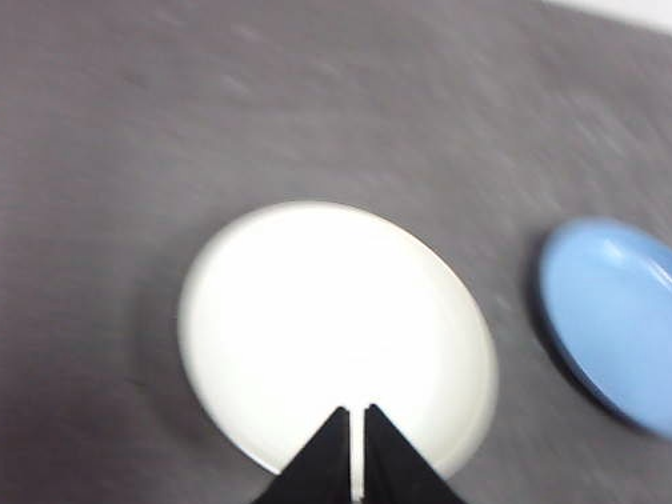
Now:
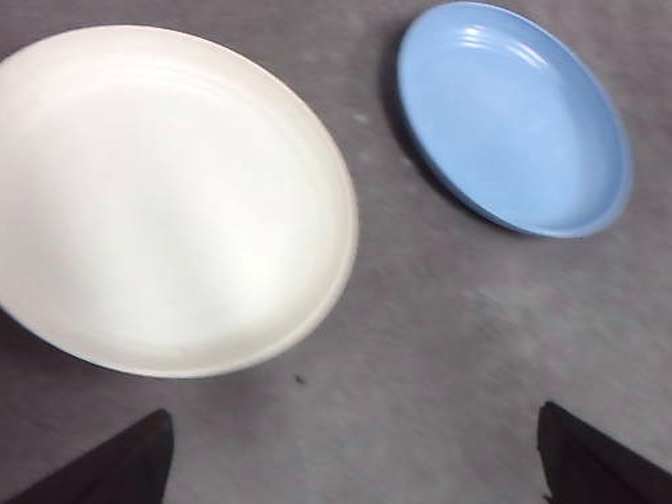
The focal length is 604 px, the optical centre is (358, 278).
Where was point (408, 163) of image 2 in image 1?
[541, 349]
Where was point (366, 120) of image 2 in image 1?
[506, 305]
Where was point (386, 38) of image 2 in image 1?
[530, 240]
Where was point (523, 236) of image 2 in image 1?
[641, 431]
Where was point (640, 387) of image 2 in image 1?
out of view
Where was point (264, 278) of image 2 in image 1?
[405, 419]
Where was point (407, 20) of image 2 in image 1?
[548, 228]
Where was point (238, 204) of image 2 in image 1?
[392, 353]
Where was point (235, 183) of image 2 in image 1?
[393, 336]
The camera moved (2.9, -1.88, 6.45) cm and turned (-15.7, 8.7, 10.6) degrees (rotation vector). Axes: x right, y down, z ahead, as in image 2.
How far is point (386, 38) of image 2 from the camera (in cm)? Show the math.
Match in image 1: (530, 240)
Lens distortion: small
Without the rotation = (530, 240) rotated by (15.7, -8.7, -10.6) degrees = (416, 47)
Parallax in x = 416 − 386 = 30 px
Pixels from centre = 416 − 358 = 58 px
Depth = (focal length × move right − pixels from centre × move ahead) / parallax = (604 × 2.9 − 58 × 6.45) / 30 = (1751.6 − 374.1) / 30 = 1377.5 / 30 = 45.9 cm
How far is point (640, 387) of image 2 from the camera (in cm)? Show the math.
Match in image 1: out of view, so can't triangulate
Depth ≈ 42.7 cm
